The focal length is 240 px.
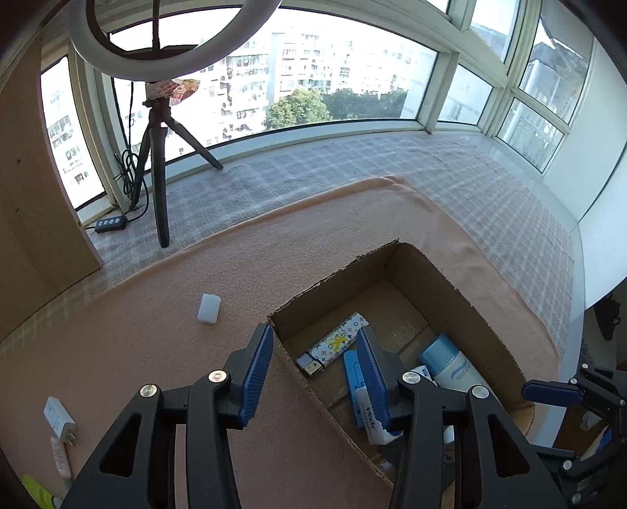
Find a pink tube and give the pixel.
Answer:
(60, 456)

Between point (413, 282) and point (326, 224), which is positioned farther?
point (326, 224)

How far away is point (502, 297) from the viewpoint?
0.299 metres

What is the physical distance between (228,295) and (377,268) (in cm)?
16.7

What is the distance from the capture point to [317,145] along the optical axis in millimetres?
487

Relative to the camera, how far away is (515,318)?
0.914 feet

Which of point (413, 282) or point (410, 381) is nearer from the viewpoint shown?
point (410, 381)

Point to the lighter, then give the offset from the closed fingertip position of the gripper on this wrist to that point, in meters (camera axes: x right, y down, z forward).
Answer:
(333,348), offset (0.018, 0.041, 0.086)

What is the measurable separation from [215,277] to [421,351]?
0.250 m

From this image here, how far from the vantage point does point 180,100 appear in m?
0.225

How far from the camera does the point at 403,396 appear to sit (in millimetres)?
70

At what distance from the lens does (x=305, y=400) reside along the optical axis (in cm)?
20.1

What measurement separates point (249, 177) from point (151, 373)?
0.336 meters

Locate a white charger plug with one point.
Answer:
(58, 421)

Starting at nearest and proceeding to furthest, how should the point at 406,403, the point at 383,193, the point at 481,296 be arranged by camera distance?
the point at 406,403
the point at 481,296
the point at 383,193

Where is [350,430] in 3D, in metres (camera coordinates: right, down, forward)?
(0.033, 0.150, 0.182)

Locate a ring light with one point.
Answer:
[117, 66]

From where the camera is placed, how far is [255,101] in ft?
1.282

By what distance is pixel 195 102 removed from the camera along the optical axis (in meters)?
0.322

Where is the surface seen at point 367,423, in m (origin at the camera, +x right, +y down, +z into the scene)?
(0.043, 0.128, 0.164)

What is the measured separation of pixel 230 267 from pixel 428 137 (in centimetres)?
74.7

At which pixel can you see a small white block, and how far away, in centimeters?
(209, 309), 23.1 centimeters

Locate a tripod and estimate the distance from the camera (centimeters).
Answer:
(160, 165), 24.1 centimeters
